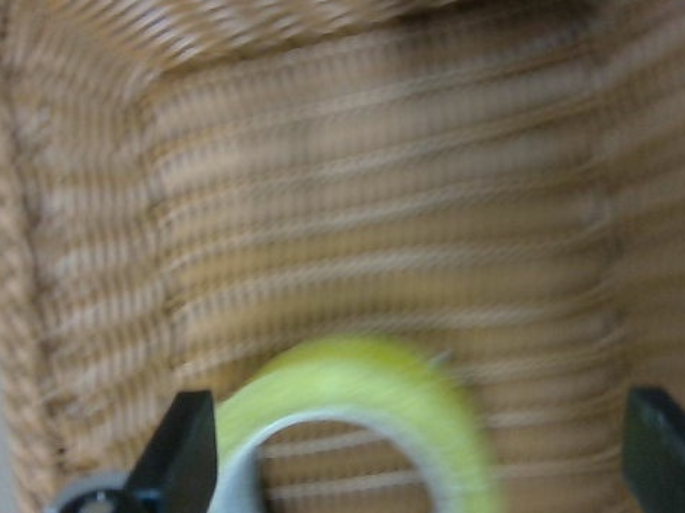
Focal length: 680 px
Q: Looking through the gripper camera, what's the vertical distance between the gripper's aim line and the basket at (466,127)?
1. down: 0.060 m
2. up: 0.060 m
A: 2
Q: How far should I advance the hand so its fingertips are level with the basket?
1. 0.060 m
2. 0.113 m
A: 2
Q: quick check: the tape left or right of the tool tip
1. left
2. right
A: 1
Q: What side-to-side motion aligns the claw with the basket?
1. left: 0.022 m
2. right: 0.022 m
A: 2
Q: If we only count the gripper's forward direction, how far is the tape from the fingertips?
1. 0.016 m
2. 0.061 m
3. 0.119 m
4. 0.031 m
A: 2
